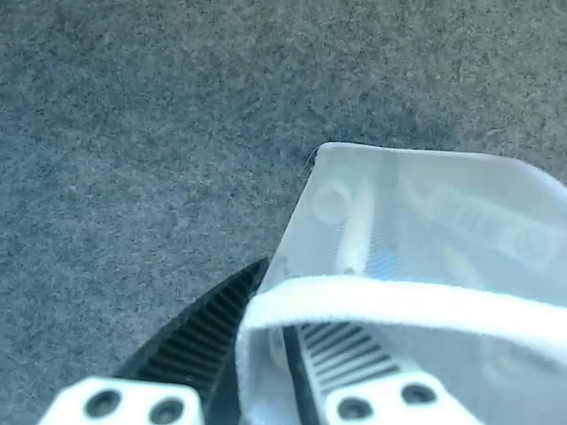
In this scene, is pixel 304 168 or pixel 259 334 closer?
pixel 259 334

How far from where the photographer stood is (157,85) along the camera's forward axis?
0.24 m

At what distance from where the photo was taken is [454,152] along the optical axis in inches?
9.80

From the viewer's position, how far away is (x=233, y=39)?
0.797 ft

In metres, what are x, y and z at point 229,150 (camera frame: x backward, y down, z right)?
(-0.247, -0.039, -0.037)

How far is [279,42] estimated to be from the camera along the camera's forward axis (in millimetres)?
245

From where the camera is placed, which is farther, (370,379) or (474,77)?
(474,77)

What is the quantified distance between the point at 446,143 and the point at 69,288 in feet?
0.82

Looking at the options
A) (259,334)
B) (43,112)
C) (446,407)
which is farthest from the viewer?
(43,112)

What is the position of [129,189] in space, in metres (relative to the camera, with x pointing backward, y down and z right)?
(-0.245, -0.015, -0.098)

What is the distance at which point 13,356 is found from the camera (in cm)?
24.4

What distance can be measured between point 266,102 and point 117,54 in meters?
0.09

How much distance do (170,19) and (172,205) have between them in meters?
0.11

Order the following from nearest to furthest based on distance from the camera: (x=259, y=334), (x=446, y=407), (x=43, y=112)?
(x=446, y=407) < (x=259, y=334) < (x=43, y=112)

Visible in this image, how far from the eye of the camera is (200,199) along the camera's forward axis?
0.25m

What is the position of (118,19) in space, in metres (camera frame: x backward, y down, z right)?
(-0.240, -0.116, -0.102)

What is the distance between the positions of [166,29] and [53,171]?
109 mm

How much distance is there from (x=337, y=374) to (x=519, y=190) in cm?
21.3

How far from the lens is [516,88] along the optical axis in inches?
9.98

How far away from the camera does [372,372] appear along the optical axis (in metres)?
0.09

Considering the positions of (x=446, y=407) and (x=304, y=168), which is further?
(x=304, y=168)

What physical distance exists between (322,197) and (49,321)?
0.18 meters

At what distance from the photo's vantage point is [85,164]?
0.797ft
